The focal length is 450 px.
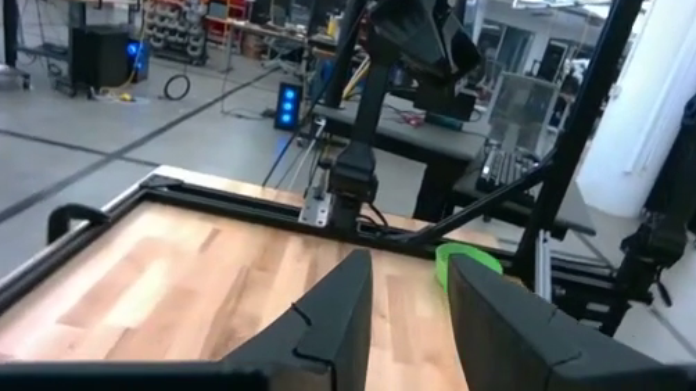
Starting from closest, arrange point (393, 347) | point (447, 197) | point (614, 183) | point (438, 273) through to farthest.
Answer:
point (393, 347) → point (438, 273) → point (447, 197) → point (614, 183)

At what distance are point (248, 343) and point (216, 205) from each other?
1.688ft

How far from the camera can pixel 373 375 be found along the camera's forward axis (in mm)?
418

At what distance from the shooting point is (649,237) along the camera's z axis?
2.016 feet

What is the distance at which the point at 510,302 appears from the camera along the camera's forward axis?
7.6 centimetres

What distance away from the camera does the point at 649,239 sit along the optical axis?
2.012 feet

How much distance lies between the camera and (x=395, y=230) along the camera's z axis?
60.3cm

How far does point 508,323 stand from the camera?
0.070 metres

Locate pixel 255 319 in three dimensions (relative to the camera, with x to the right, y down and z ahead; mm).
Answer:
(-87, 118, 434)

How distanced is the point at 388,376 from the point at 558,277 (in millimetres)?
331

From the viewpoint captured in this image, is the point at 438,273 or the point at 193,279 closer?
the point at 193,279

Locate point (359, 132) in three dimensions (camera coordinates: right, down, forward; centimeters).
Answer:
(1.5, -7.9, 56.4)

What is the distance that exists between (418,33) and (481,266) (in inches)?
12.85

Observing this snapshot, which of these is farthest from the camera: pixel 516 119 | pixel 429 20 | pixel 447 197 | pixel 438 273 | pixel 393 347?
pixel 516 119

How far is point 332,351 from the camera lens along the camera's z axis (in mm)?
62

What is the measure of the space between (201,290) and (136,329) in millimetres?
71

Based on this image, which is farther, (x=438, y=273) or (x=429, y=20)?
(x=438, y=273)

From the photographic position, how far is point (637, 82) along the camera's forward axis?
7.391ft

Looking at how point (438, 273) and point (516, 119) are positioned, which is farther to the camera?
point (516, 119)

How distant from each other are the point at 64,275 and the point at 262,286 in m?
0.181

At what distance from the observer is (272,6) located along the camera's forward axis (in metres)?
1.401

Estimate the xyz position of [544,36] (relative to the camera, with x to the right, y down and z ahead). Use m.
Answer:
(0.703, -0.569, 1.564)

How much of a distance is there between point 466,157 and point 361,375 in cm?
66.2
